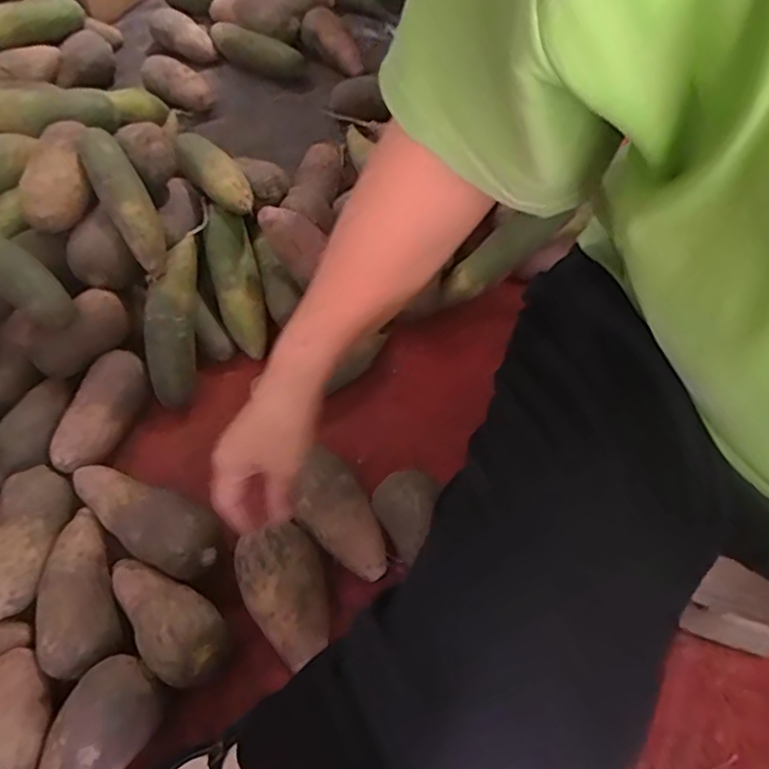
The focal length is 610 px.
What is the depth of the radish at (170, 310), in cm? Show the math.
Edge pixels: (175, 245), (174, 408)
Real size ≈ 19.8 cm
Size in the image = √((175 − 174)² + (408 − 245)²) = 163 px
Distance from the camera = focal length × real size ÷ size in the image = 610 × 19.8 ÷ 163 = 74.1 cm
